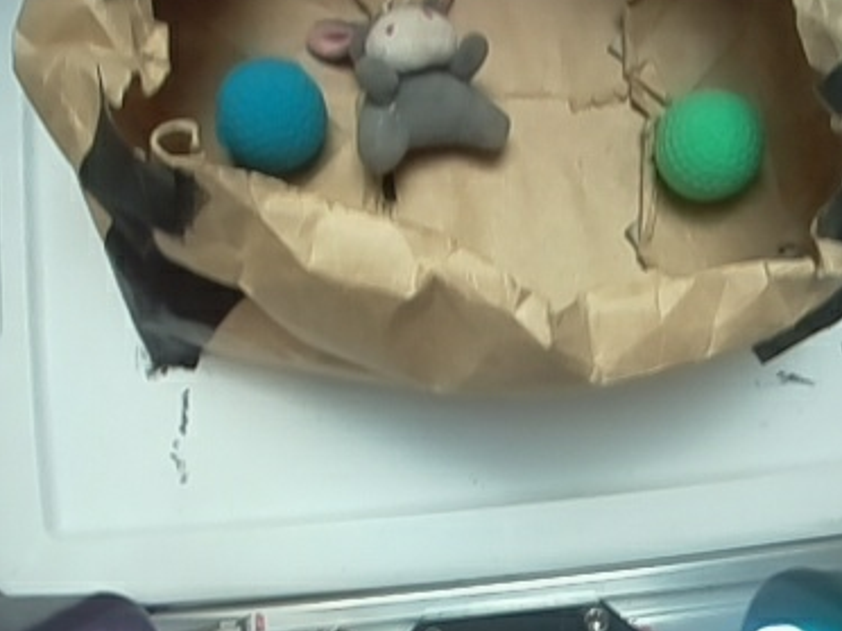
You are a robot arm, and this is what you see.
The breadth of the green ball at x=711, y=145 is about 3.8cm.
